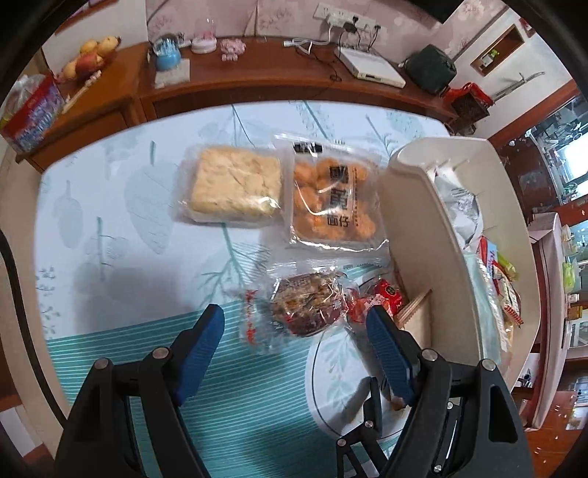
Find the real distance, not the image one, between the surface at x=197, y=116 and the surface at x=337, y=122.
about 6.4 inches
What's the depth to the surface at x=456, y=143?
about 7.4 inches
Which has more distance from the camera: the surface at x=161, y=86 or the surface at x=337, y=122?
the surface at x=161, y=86
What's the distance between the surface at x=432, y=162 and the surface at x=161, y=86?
about 31.5 inches
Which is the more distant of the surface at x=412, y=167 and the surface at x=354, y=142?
the surface at x=354, y=142
